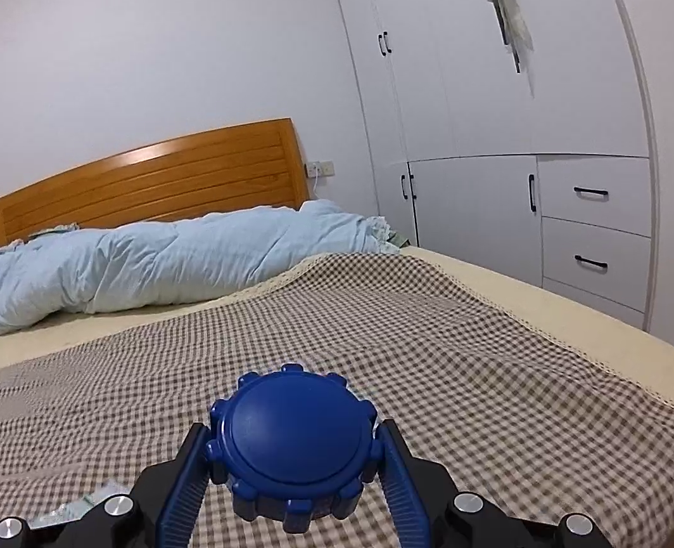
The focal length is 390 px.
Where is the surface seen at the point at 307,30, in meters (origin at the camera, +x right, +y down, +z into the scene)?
(-0.131, -1.480, 2.023)

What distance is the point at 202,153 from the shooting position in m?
1.898

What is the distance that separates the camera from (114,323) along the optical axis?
0.882 metres

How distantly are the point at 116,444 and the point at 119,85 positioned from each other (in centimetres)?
206.7

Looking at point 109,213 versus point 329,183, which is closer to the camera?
point 109,213

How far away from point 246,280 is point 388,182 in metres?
1.421

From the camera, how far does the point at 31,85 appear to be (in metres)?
1.534

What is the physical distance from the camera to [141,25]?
1707mm

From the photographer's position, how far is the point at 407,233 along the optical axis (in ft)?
6.760

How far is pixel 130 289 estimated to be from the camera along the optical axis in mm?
905

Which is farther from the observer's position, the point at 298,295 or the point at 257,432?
the point at 298,295

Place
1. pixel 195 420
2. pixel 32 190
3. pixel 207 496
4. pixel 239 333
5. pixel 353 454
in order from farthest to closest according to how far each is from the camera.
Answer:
pixel 32 190 > pixel 239 333 > pixel 195 420 > pixel 207 496 > pixel 353 454

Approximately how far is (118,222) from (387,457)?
206.0 centimetres

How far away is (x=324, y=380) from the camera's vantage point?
0.383 ft

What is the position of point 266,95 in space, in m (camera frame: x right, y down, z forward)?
(-0.368, -1.016, 2.017)

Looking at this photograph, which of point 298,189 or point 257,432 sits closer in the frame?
point 257,432

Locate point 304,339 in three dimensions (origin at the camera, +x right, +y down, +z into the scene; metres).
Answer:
(-0.052, 0.105, 0.622)

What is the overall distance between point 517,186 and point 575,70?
0.485 metres

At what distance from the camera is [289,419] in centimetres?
10.3

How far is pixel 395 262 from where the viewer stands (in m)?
0.830

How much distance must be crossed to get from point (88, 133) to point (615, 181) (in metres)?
2.305

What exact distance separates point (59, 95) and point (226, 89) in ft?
3.166

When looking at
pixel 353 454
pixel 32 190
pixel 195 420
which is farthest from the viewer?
pixel 32 190
